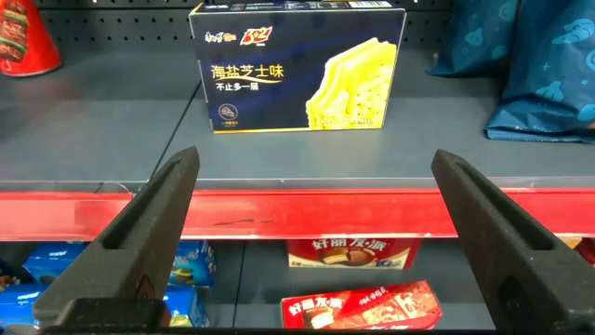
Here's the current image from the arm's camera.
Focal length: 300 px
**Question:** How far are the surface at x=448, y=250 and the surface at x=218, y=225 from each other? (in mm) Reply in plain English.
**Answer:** The 3D distance between the surface at x=448, y=250 and the surface at x=218, y=225 comes to 552mm.

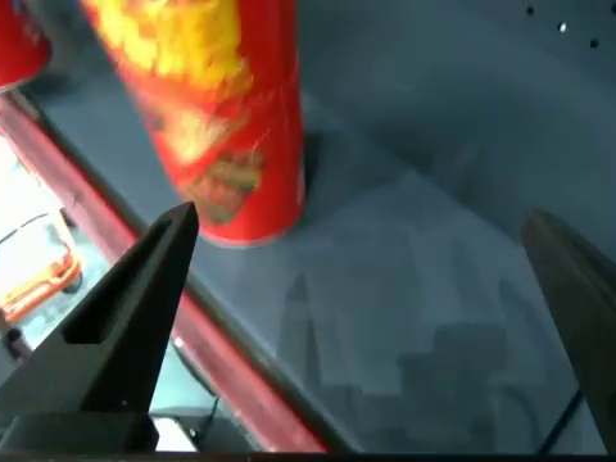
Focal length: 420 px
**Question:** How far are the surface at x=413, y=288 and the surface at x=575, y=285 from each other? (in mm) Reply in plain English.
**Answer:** The 3D distance between the surface at x=413, y=288 and the surface at x=575, y=285 comes to 133mm.

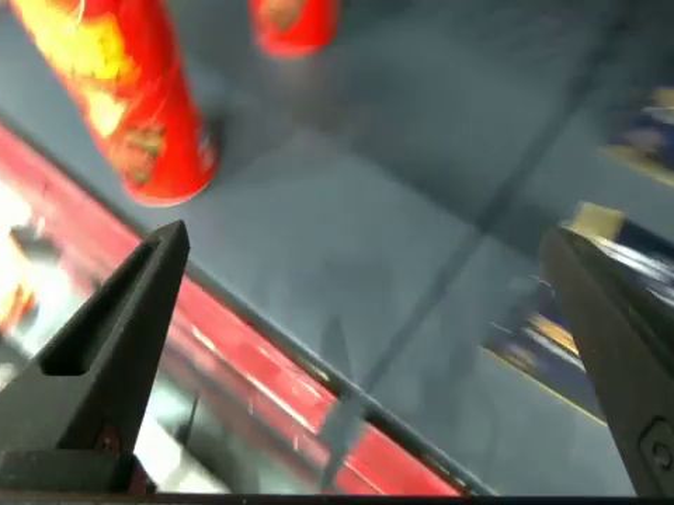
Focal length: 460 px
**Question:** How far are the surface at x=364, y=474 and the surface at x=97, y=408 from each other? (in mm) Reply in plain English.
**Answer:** The 3D distance between the surface at x=364, y=474 and the surface at x=97, y=408 comes to 236mm.

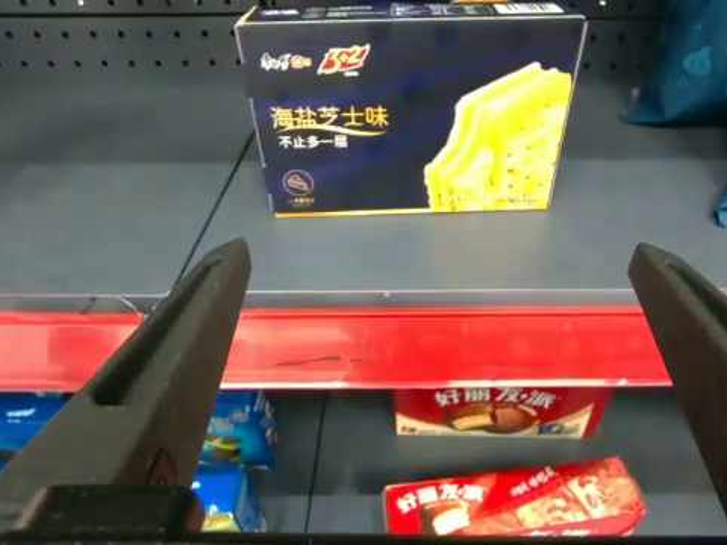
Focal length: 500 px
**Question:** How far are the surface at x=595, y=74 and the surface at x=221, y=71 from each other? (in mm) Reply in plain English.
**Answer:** The 3D distance between the surface at x=595, y=74 and the surface at x=221, y=71 comes to 362mm.

